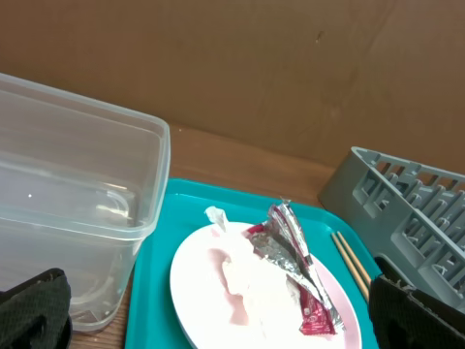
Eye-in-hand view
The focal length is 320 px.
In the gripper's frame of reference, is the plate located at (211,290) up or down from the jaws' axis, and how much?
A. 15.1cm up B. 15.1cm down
B.
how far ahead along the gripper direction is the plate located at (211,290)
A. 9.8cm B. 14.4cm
B.
